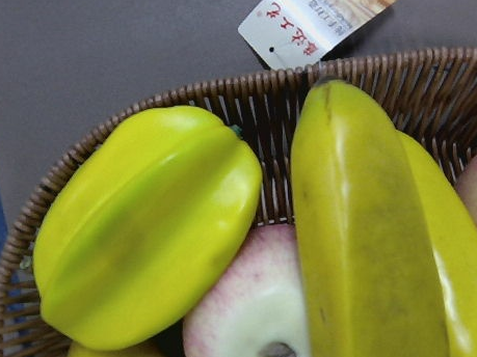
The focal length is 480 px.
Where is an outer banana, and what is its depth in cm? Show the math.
Pixel: (371, 280)
Edges: (302, 266), (432, 256)
Size in the image = sqrt((432 - 302)**2 + (266 - 256)**2) = 130 px
Actual size ~ 4.1 cm
Depth = focal length * actual size / size in the image = 480 * 4.1 / 130 = 15.1 cm
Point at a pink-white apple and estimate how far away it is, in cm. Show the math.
Pixel: (246, 348)
Edges: (184, 341), (306, 329)
Size in the image = sqrt((306 - 184)**2 + (341 - 329)**2) = 123 px
Actual size ~ 4.7 cm
Depth = focal length * actual size / size in the image = 480 * 4.7 / 123 = 18.3 cm
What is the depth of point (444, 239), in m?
0.16
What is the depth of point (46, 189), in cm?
19.8
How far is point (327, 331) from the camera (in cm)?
14.9
